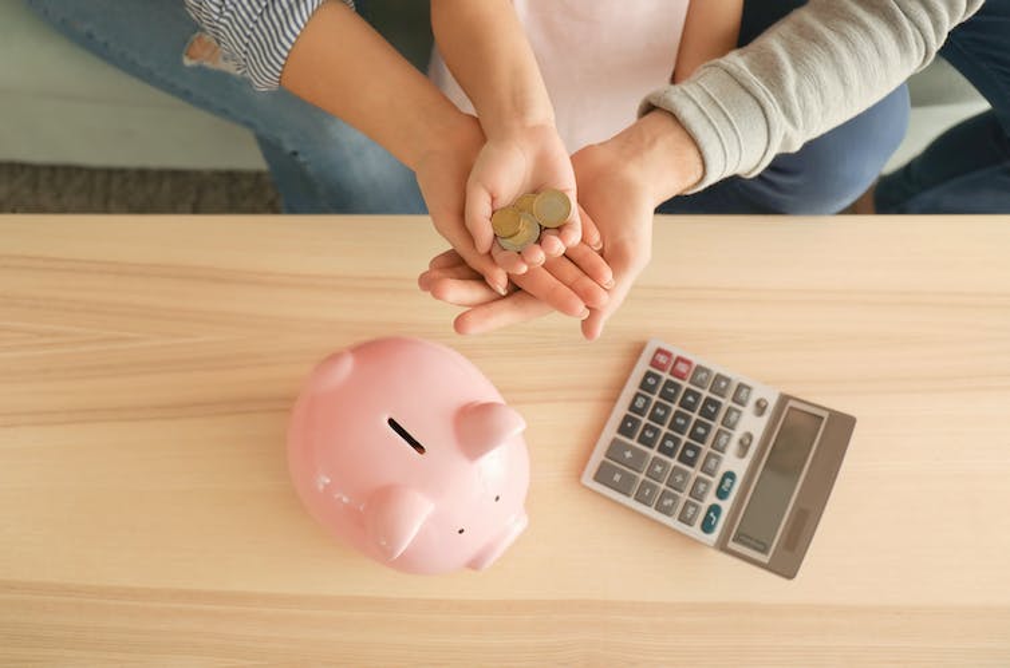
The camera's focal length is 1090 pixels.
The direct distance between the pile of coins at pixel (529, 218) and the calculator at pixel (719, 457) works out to two hundred eighteen millimetres.
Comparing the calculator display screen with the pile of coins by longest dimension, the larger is the calculator display screen.
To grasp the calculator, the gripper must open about one hundred eighteen millimetres.
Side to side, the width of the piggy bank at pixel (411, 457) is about one hundred thirty-six millimetres.
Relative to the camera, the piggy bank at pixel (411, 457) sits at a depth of six hundred seventy-four millimetres.
